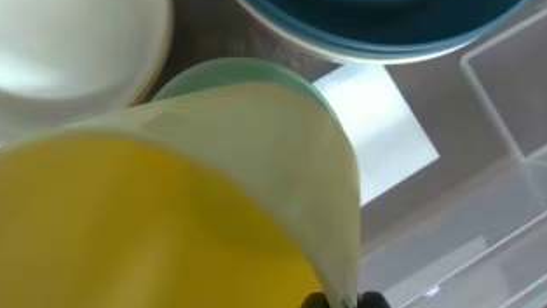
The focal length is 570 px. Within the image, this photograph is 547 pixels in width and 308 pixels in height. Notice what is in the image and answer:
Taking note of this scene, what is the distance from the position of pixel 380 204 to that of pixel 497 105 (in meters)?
0.089

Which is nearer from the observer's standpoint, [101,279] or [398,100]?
[101,279]

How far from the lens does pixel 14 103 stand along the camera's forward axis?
0.279 metres

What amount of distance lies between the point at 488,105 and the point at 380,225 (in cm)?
9.3

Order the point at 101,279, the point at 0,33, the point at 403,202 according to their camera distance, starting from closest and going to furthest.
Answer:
1. the point at 101,279
2. the point at 0,33
3. the point at 403,202

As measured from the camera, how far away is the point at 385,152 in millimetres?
307

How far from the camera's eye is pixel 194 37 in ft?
1.016

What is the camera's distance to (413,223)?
1.007 feet

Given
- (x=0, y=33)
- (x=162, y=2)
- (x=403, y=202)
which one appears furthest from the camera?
(x=403, y=202)

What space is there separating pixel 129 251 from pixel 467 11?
17.9 cm

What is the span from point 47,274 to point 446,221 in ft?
0.747

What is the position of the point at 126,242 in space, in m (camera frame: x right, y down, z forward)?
(-0.038, 0.023, 0.154)

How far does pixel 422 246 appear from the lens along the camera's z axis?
12.06 inches

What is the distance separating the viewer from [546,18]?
1.040 ft

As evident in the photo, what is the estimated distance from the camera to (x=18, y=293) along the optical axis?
0.126m

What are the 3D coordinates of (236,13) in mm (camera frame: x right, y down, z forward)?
(-20, -78, 311)

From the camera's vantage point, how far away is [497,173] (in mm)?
310

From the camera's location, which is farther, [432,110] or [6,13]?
[432,110]

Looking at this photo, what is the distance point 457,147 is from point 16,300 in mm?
245

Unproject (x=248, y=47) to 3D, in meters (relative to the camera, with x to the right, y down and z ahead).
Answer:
(-0.013, -0.058, 0.310)

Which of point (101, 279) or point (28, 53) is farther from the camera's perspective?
point (28, 53)

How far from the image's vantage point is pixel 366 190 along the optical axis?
30.5 cm

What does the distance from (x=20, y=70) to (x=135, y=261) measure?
0.552 feet
